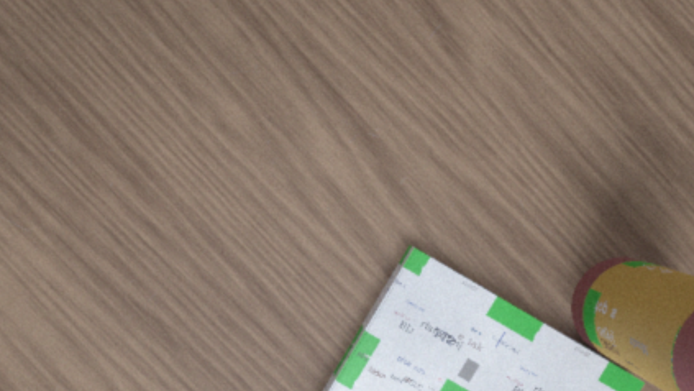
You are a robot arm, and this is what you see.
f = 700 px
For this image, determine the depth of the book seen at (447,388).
0.37 metres.
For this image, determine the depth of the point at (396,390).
0.36 metres.
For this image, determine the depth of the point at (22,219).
0.35 metres.
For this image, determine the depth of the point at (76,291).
0.36 metres.
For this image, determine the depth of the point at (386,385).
0.36 metres.
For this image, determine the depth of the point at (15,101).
0.35 metres.
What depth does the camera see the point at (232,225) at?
0.36 metres.
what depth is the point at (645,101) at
0.38 metres.
